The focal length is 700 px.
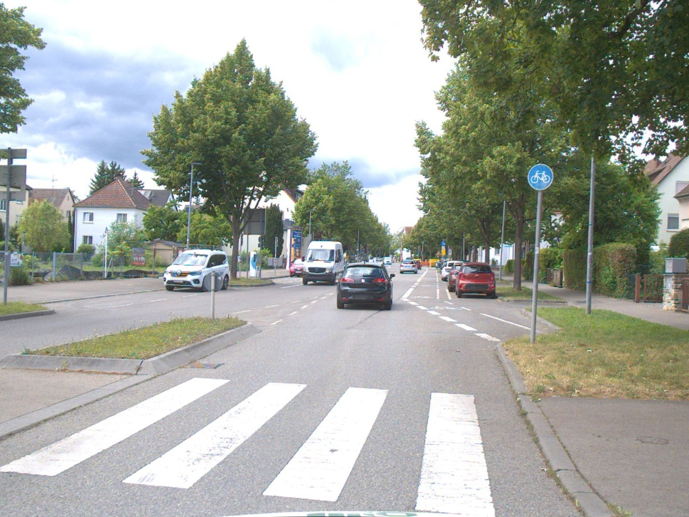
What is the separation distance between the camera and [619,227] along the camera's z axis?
33.9 m

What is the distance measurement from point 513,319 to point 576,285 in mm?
18712

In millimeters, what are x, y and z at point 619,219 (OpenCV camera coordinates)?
(13304, -1779, 34072)

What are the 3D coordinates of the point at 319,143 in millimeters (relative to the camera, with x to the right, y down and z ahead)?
(-1433, -6164, 39083)

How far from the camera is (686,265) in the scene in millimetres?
21745

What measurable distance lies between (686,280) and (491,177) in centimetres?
1008

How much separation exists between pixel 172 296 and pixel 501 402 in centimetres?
2120

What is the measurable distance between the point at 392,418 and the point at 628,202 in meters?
30.8

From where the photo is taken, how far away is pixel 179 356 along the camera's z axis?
32.8 feet

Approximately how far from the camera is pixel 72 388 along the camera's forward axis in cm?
798

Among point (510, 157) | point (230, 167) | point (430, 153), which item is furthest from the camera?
point (230, 167)

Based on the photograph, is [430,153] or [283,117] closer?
[430,153]

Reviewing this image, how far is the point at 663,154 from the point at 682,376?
866 centimetres

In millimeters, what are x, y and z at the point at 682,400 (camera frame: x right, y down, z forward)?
(3609, 1448, 7544)

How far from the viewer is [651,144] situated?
15905mm

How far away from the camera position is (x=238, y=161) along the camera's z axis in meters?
36.1

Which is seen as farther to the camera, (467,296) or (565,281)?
(565,281)

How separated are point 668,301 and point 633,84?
9588mm

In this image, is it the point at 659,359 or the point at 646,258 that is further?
the point at 646,258

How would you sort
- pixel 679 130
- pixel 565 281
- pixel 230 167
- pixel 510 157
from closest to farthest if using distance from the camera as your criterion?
pixel 679 130 → pixel 510 157 → pixel 230 167 → pixel 565 281

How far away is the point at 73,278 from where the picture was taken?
32606 mm

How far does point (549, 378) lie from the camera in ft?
28.3

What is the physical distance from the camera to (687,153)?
15182mm
